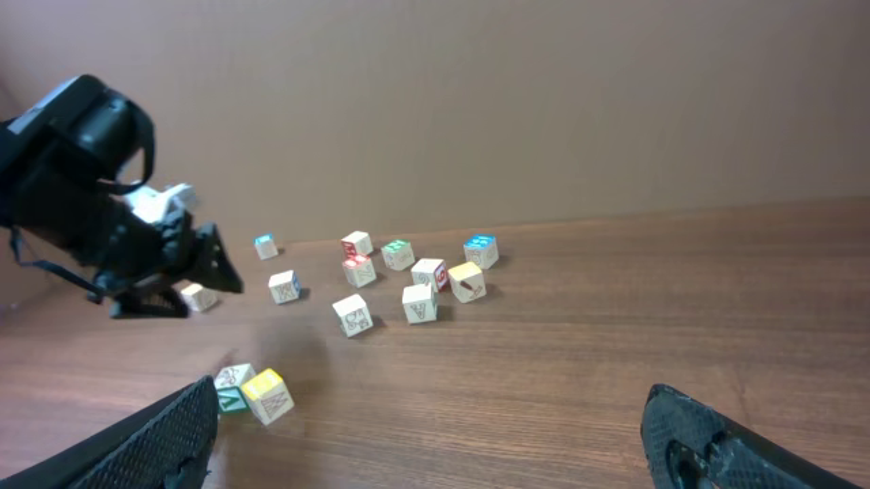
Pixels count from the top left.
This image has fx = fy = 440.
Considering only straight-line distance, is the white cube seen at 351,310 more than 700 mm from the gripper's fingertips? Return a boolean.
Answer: False
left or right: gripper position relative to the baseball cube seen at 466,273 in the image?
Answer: Left.
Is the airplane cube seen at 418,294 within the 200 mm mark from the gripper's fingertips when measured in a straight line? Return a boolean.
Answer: False
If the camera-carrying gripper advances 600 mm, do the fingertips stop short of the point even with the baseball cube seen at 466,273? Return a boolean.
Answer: False
